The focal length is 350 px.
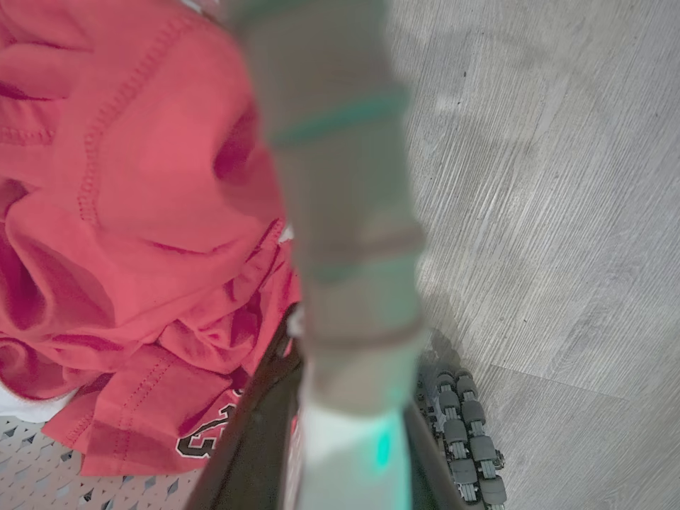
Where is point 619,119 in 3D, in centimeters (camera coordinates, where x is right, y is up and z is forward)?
(28.5, 13.8, 36.1)

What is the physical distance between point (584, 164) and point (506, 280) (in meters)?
0.145

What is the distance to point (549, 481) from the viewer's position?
48.4 cm

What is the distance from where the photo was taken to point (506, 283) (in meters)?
0.411

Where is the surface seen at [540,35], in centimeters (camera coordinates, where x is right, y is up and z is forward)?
(19.7, 21.6, 34.5)

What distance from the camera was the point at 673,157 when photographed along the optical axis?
0.366 metres

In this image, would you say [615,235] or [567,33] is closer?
[567,33]

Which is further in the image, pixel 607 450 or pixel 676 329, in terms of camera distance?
pixel 607 450

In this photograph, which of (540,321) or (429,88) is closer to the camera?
(429,88)

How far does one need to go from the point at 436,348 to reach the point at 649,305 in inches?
9.49

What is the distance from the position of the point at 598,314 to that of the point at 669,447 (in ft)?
0.729

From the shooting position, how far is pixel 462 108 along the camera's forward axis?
372mm

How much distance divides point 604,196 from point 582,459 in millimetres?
346

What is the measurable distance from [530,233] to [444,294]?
0.116 metres

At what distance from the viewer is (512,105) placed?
1.204 feet

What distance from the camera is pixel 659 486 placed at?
1.539 feet

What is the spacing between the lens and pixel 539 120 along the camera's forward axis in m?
0.368

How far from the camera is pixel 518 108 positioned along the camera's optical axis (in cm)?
36.7

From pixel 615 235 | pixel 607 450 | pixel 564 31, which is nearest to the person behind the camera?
pixel 564 31

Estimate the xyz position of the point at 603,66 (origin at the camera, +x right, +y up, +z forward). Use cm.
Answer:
(26.1, 18.7, 34.9)

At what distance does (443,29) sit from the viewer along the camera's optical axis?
1.150 feet

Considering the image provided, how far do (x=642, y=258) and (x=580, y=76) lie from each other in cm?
21.0

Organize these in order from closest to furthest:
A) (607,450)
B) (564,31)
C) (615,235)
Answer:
(564,31), (615,235), (607,450)
